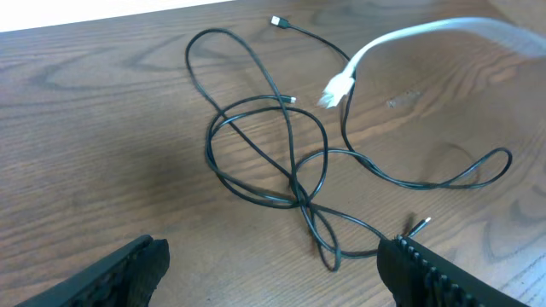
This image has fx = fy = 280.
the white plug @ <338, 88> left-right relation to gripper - Right.
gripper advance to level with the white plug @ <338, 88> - 386 mm.
